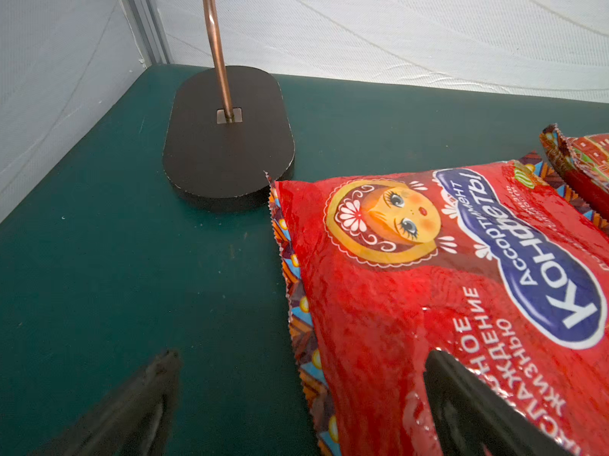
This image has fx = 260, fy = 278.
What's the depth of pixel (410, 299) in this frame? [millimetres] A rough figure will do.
121 mm
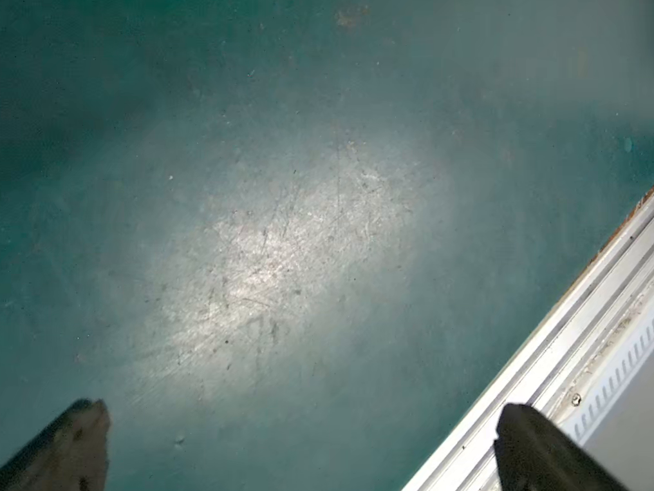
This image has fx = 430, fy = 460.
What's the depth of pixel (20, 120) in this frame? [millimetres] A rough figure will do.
152 mm
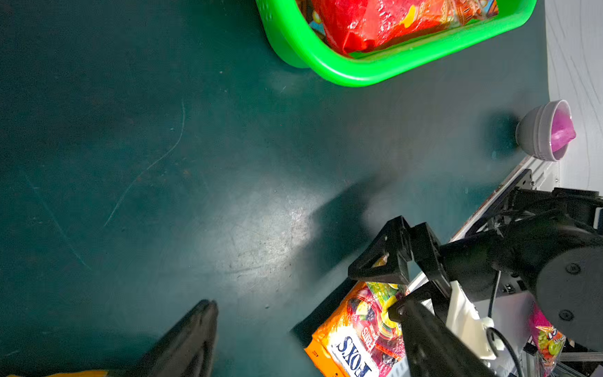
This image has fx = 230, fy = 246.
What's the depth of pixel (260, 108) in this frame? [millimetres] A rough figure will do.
226 mm
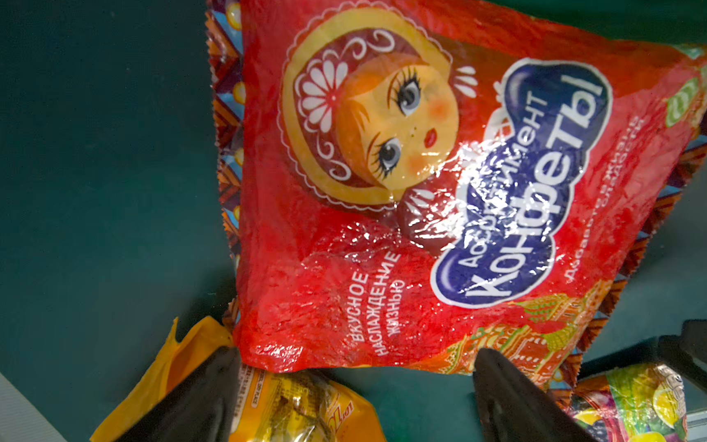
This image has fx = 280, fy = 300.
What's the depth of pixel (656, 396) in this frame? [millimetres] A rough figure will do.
208 mm
